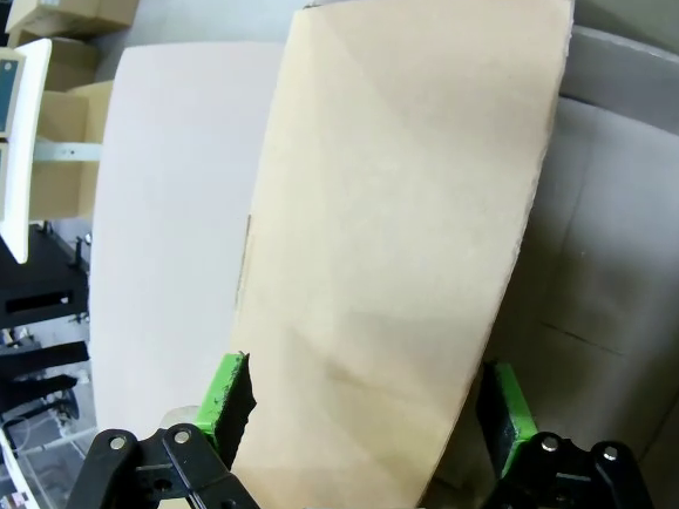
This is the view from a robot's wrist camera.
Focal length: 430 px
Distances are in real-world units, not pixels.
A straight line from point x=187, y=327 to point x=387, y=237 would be three hundred twenty-one millimetres long.
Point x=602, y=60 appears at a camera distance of one hundred thirty-one millimetres.
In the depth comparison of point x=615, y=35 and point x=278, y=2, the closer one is point x=615, y=35.
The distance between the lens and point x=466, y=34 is one hundred seven millimetres.
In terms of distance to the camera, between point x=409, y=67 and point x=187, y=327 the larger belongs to point x=187, y=327.
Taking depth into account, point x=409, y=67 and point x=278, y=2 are one thousand five hundred six millimetres apart.
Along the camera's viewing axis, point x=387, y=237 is one hundred thirty-three millimetres out.
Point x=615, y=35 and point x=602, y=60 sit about twenty-seven millimetres from each other.
